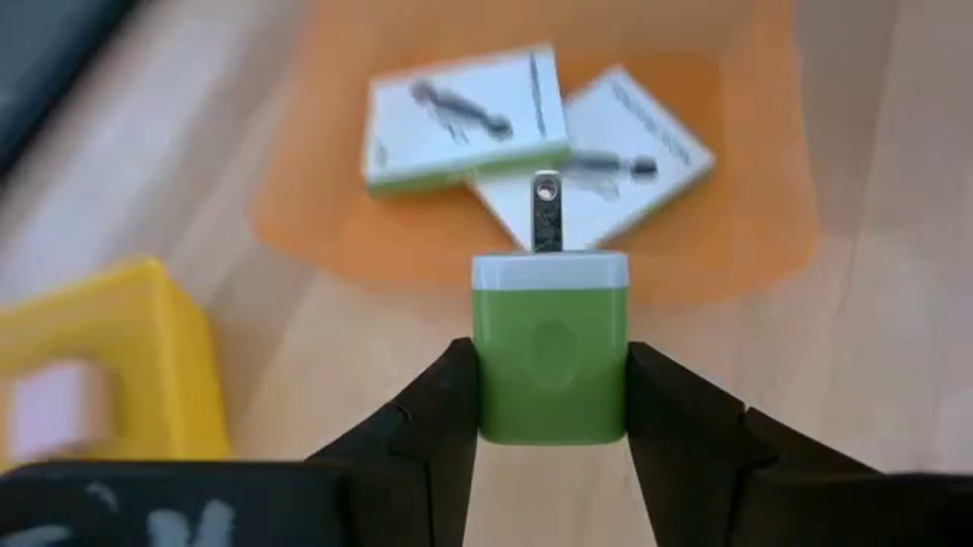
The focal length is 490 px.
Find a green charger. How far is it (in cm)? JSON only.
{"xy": [549, 295], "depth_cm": 9.6}
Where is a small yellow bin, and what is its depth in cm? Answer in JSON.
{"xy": [123, 321], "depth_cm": 27.2}
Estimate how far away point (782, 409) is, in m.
0.24
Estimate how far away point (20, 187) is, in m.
0.33
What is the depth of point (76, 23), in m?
0.36
